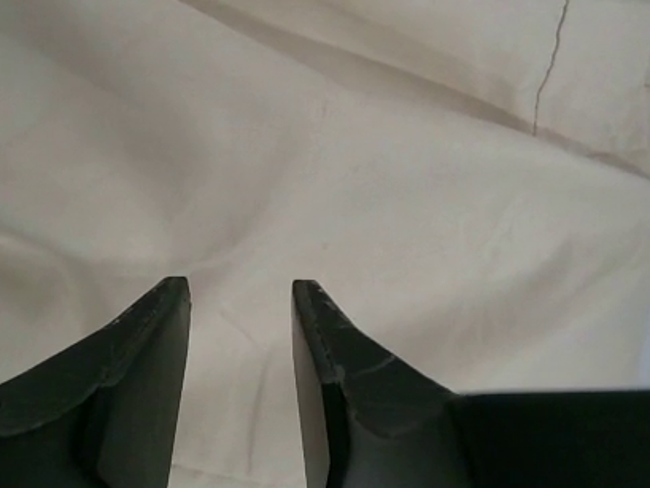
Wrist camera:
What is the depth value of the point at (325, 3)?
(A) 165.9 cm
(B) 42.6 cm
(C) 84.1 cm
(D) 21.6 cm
D
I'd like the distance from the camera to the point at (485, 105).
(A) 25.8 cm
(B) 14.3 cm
A
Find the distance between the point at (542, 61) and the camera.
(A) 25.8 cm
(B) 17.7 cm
A
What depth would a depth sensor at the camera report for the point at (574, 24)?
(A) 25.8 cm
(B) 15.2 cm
A
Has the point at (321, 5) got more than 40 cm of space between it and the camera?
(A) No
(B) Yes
A
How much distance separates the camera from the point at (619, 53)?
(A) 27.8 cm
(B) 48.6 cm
A
